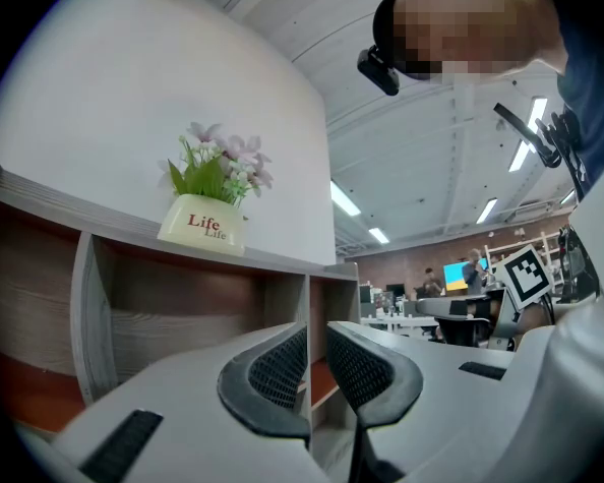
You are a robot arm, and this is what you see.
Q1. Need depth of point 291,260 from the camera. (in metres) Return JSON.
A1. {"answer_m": 0.444}

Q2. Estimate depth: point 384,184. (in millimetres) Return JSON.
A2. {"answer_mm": 2345}

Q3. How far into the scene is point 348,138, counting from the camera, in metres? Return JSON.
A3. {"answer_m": 1.635}

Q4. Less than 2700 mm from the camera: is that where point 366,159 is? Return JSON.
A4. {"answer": true}

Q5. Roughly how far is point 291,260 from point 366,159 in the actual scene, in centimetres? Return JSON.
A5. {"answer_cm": 210.6}

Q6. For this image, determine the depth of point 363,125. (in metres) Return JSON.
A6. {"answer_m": 1.435}

